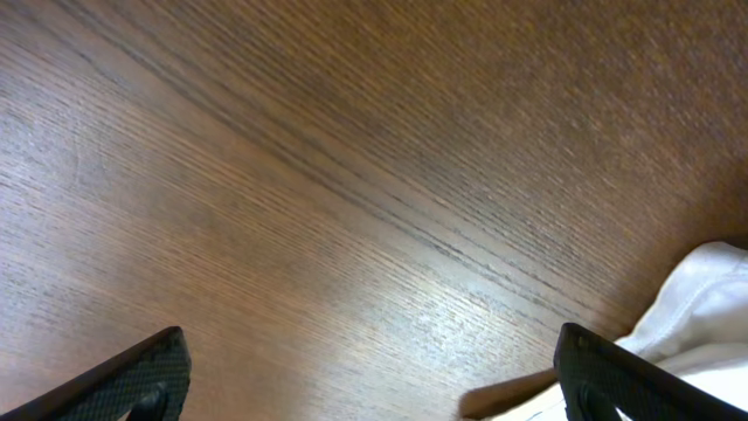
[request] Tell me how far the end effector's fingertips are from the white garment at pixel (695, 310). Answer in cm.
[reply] Something like 18.7 cm.
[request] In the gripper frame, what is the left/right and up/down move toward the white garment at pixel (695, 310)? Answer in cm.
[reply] The gripper should go 16.2 cm right and 5.5 cm down.
